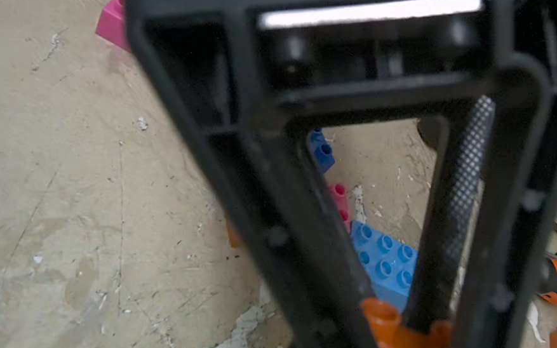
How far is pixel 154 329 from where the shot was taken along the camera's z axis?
0.719 ft

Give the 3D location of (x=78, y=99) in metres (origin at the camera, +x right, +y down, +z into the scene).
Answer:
(-0.098, -0.038, 0.253)

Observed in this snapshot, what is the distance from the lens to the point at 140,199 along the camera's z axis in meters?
0.242

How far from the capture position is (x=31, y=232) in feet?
0.716

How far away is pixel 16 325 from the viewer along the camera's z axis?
0.203m

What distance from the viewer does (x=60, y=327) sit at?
0.207 metres

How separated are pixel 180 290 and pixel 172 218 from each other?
34mm

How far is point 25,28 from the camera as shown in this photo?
0.258m

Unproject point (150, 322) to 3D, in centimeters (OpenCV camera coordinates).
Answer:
(-5.1, 5.8, 22.0)

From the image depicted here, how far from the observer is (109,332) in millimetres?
213

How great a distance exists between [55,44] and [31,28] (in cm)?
1.3

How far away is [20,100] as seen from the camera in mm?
241

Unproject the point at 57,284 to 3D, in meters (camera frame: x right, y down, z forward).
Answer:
(-0.085, 0.039, 0.213)

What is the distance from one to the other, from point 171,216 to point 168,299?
0.126 feet

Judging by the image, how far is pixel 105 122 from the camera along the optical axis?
0.254m
